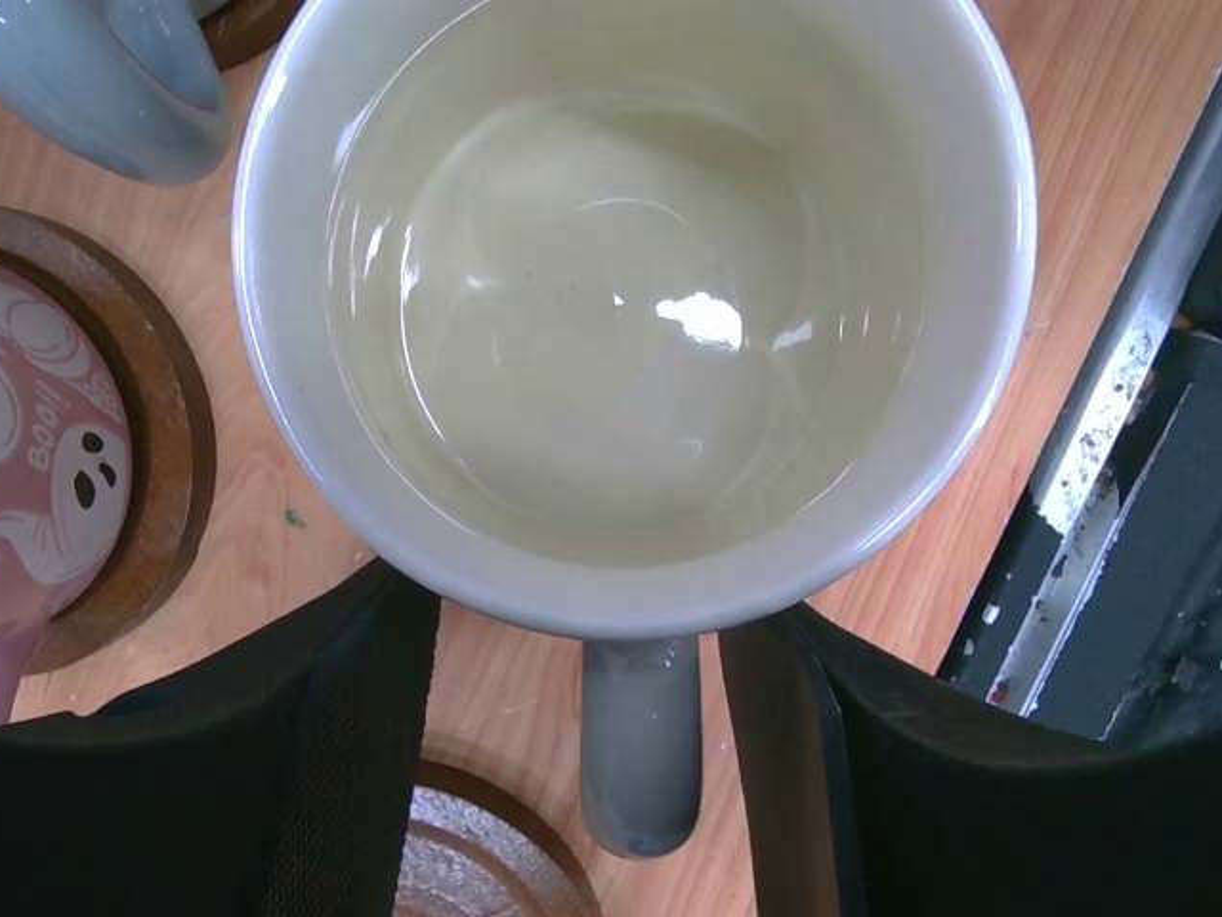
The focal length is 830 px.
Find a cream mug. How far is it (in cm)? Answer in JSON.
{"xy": [636, 228], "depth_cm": 12.0}
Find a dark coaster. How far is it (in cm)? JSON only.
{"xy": [237, 42], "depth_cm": 17.4}
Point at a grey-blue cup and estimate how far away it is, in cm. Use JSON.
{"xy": [98, 67], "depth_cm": 10.9}
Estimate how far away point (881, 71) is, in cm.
9.5
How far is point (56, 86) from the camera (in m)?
0.108
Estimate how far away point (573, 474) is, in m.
0.122
